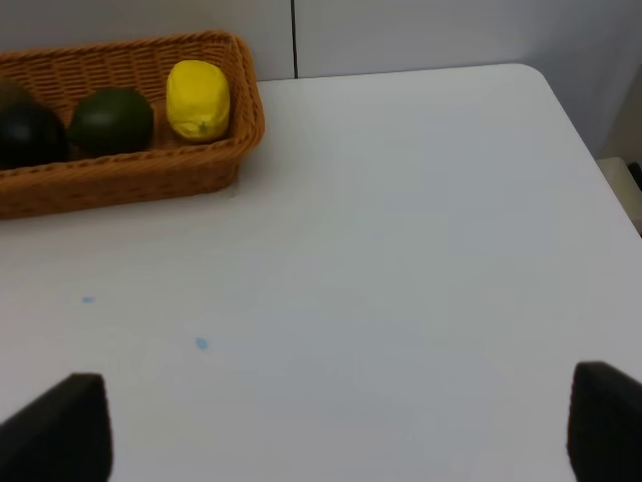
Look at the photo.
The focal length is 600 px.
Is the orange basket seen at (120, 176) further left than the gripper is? yes
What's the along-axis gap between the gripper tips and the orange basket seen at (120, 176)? 37.1 cm
